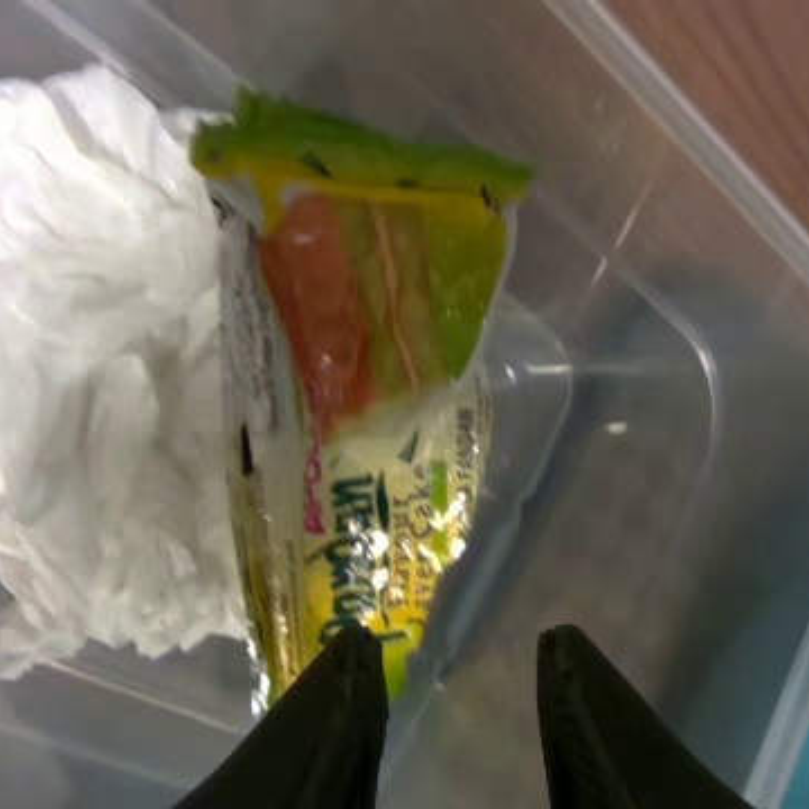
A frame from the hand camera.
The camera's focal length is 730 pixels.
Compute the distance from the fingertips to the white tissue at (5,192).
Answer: 4.3 in
